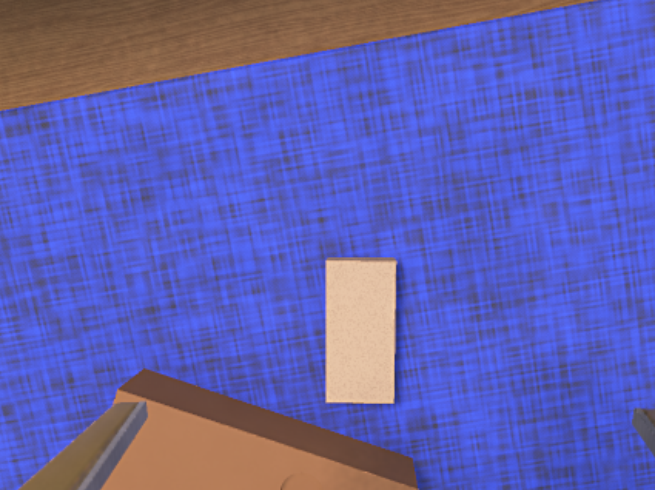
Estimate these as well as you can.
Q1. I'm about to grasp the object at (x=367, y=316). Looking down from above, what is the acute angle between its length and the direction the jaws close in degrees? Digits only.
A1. 90

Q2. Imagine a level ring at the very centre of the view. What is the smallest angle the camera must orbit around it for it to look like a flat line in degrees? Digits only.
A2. 84

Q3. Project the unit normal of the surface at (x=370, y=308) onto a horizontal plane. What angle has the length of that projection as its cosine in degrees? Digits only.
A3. 90

